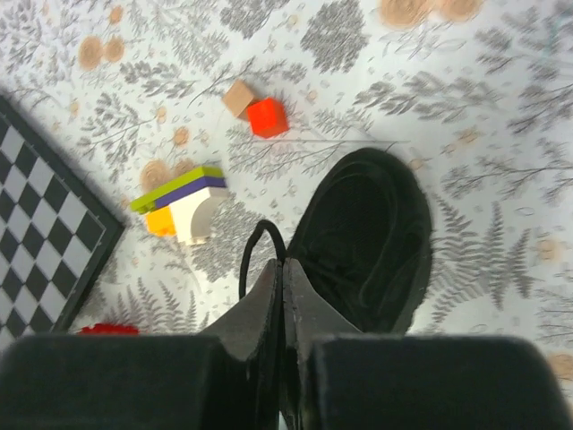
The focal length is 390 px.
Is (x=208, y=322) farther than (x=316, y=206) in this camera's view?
Yes

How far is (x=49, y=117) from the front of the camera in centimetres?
48.8

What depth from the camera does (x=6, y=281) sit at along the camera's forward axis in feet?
1.619

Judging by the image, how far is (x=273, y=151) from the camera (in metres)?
0.355

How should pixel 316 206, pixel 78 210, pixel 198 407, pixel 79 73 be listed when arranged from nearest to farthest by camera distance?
pixel 198 407
pixel 316 206
pixel 78 210
pixel 79 73

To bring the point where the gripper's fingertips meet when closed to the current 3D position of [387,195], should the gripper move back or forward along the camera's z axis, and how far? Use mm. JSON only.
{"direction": "forward", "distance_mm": 106}

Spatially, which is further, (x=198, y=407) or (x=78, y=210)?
(x=78, y=210)

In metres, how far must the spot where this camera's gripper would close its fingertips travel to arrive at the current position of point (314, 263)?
0.111

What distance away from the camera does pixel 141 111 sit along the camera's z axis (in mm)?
423

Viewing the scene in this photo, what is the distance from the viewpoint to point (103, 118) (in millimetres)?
447

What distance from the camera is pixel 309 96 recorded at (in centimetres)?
34.0

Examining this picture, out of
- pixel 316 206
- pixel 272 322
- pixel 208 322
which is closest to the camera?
pixel 272 322

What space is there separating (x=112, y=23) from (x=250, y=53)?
0.193 m

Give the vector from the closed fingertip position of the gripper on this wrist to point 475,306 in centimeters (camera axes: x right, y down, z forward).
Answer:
(14.2, 4.8, 13.7)

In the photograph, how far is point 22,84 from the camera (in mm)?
511

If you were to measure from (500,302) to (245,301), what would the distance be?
248 mm

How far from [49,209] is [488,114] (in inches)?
18.41

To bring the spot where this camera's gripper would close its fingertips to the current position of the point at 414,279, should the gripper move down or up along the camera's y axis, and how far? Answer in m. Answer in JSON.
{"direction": "down", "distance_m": 0.026}

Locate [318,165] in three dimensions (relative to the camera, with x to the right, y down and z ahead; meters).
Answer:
(0.028, -0.043, 0.337)

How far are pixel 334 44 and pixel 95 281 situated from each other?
14.53 inches

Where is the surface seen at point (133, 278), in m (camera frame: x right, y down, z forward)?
(-0.170, 0.070, 0.428)

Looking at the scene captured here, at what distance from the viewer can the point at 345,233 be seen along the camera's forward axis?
0.850ft

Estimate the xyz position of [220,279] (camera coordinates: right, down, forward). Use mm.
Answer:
(-65, 63, 380)

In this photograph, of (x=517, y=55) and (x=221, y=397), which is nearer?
(x=221, y=397)

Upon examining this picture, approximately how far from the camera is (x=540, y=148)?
0.268 metres

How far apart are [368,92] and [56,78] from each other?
39.7cm

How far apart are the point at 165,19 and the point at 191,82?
3.15 inches
